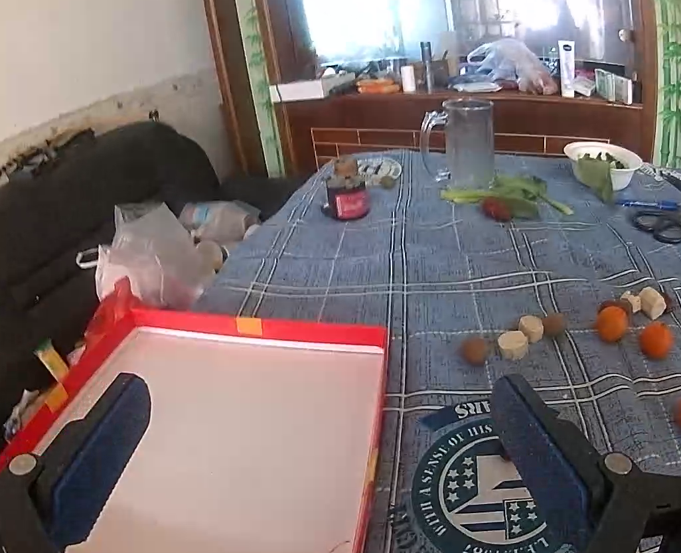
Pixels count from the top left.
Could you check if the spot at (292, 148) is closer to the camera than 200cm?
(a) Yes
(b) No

(a)

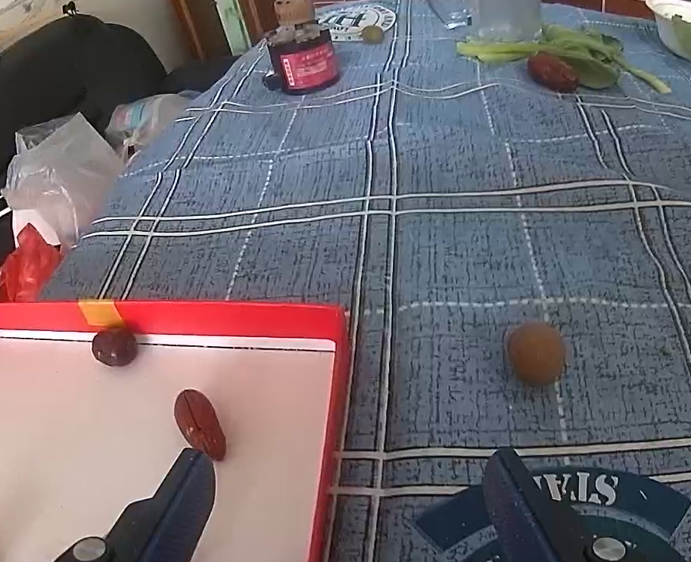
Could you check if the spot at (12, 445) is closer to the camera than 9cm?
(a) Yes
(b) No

(b)

